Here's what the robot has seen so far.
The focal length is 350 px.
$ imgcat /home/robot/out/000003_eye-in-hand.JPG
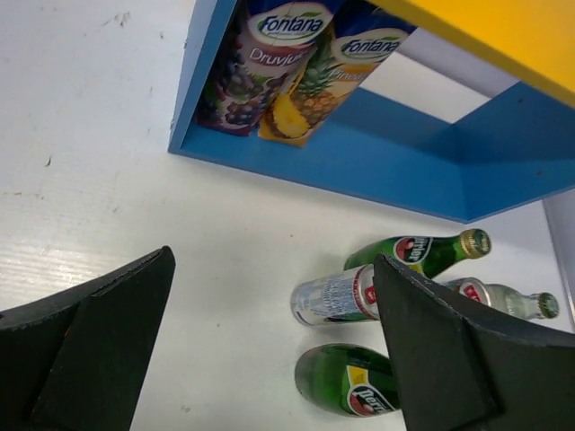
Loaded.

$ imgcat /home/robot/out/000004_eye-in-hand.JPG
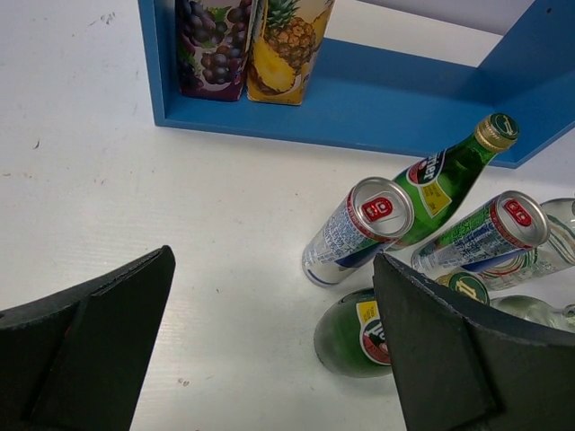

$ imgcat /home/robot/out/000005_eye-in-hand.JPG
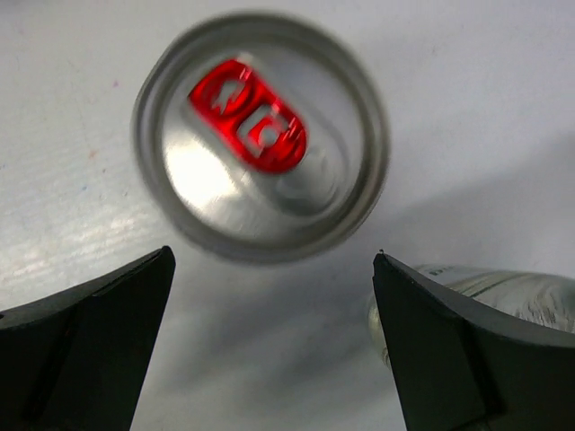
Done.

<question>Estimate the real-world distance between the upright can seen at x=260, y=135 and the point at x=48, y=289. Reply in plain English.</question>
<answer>Approximately 13.8cm.</answer>
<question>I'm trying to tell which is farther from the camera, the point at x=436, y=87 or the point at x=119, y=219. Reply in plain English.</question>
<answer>The point at x=436, y=87 is more distant.</answer>
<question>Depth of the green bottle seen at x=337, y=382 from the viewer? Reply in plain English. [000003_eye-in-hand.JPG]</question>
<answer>It's roughly 32.2cm from the lens.</answer>
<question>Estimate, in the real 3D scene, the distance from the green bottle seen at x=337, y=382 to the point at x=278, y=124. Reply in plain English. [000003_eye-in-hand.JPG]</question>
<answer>It comes to 29.3cm.</answer>
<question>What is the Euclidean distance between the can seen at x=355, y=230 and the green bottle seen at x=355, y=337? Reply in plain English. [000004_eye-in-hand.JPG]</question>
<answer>I'd say 7.7cm.</answer>
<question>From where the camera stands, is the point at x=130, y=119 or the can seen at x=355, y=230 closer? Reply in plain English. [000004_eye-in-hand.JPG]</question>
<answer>The can seen at x=355, y=230 is nearer the lens.</answer>
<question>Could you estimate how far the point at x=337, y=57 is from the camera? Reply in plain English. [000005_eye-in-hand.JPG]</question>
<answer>Its depth is about 21.9cm.</answer>
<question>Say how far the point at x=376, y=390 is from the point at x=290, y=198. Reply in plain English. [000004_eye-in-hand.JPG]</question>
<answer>roughly 21.5cm</answer>
